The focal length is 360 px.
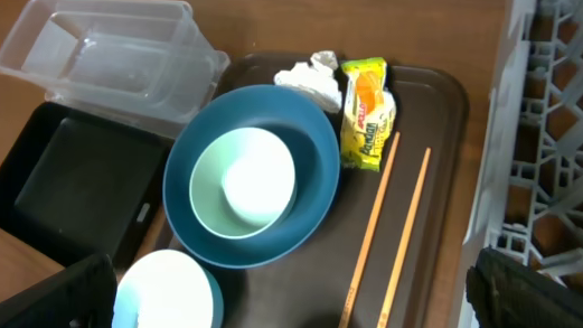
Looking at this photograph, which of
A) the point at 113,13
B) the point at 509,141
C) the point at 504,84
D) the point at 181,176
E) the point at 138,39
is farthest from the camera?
the point at 138,39

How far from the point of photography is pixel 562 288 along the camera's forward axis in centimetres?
7.2

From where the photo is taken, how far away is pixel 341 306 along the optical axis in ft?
1.16

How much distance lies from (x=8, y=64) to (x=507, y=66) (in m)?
0.64

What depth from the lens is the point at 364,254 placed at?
36.0cm

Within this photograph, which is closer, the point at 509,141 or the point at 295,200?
the point at 509,141

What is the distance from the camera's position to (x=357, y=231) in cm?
37.2

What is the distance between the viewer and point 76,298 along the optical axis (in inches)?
3.12

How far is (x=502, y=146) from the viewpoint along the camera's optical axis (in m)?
0.26

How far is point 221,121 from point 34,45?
355 mm

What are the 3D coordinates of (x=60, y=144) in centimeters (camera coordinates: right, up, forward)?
(-35.7, 3.0, 55.2)

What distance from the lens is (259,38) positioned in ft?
1.66

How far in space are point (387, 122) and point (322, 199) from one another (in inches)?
4.25

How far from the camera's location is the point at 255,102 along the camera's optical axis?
422mm

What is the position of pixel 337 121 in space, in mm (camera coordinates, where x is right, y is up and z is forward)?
(53, 50, 423)

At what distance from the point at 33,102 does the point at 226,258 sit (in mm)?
497

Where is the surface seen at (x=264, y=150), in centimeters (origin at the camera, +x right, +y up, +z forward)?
(-3.0, 1.5, 41.0)

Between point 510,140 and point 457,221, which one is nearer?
point 510,140

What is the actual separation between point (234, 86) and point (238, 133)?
11.1cm

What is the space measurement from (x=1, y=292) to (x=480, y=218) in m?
0.60

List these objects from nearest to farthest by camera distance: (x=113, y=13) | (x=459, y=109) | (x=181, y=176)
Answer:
(x=459, y=109)
(x=181, y=176)
(x=113, y=13)

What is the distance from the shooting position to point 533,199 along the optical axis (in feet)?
1.05

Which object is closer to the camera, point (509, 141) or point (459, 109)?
point (509, 141)
